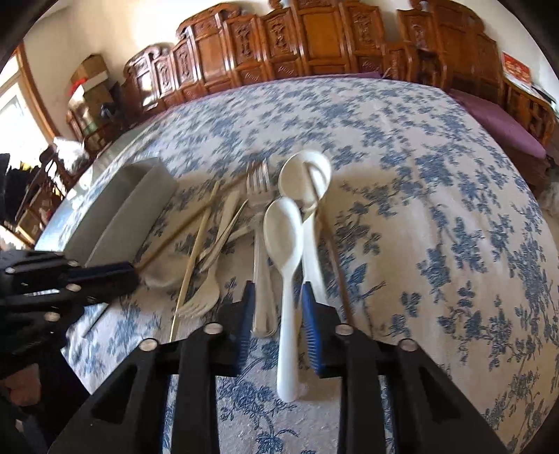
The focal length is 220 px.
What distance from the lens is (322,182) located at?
0.19m

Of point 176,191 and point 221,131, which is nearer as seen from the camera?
point 176,191

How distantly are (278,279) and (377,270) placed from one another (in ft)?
0.25

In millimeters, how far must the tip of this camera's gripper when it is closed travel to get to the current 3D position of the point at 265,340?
39

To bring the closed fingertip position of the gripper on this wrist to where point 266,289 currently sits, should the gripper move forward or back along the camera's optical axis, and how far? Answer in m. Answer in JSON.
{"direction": "forward", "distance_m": 0.033}

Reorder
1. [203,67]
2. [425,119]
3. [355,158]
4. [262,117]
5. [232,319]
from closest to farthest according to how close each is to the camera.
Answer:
[232,319]
[355,158]
[425,119]
[262,117]
[203,67]

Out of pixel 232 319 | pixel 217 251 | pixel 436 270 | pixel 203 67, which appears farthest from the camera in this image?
pixel 203 67

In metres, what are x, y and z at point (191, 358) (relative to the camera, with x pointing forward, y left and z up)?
(0.061, 0.030, -0.042)

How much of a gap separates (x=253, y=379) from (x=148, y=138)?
690 mm

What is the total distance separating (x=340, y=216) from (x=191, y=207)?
17.4 cm

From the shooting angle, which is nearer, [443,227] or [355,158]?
[443,227]

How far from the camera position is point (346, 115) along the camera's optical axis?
31.4 centimetres

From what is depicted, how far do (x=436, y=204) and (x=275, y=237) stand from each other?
0.536 ft

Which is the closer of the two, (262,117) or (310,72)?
(262,117)

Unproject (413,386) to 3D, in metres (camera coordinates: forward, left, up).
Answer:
(0.044, -0.041, -0.046)

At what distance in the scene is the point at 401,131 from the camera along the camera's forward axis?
258 millimetres

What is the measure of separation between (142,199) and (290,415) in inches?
10.38

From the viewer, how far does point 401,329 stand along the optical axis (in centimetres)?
11.9

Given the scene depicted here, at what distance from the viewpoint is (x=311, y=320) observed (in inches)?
3.46

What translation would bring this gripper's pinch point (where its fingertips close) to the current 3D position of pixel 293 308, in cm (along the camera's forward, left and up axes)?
(1.3, -1.0, -1.3)

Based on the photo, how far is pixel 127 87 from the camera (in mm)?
1246

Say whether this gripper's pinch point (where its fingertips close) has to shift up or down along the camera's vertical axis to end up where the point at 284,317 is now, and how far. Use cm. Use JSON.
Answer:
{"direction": "down", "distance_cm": 1.9}

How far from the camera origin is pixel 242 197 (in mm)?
233

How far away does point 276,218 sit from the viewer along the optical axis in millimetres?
185

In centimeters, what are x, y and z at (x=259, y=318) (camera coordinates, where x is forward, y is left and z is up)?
(14.9, 1.4, -6.1)

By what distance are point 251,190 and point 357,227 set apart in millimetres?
124

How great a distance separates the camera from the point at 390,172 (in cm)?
21.0
